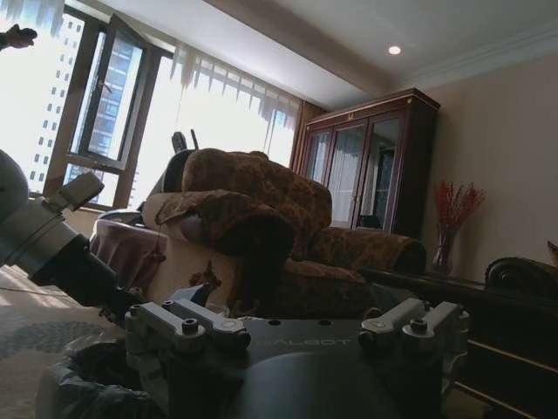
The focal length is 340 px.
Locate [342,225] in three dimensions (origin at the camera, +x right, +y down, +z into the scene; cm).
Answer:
(67.5, 13.9, 341.0)

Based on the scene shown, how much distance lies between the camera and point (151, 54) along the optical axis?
3476mm

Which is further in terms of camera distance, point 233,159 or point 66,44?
point 66,44

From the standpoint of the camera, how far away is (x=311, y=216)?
6.604ft

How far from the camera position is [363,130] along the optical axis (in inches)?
132.50

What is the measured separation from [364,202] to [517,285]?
1.717m

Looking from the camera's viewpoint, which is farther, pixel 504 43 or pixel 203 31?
pixel 203 31

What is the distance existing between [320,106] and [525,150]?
7.783 feet

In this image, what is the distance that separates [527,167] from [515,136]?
267 millimetres

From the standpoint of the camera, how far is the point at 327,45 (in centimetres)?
325.9

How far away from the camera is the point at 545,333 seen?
22.45 inches

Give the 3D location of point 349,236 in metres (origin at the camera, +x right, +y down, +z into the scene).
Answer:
(0.405, 0.133, 1.853)

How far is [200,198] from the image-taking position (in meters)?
1.114

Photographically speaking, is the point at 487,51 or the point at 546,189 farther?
the point at 487,51

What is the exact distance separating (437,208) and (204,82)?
2.619m

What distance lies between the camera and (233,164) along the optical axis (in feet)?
5.889

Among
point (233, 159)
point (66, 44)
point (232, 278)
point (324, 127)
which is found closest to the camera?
point (232, 278)

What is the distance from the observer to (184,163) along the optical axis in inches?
72.19

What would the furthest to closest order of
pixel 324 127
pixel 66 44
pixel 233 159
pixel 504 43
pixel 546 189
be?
1. pixel 324 127
2. pixel 66 44
3. pixel 504 43
4. pixel 546 189
5. pixel 233 159

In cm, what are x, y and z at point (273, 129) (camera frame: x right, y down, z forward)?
(-1.4, -97.8, 406.8)

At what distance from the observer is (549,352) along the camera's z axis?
56.8cm

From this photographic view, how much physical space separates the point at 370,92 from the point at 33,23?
10.427ft

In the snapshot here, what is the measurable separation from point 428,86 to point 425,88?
0.130ft
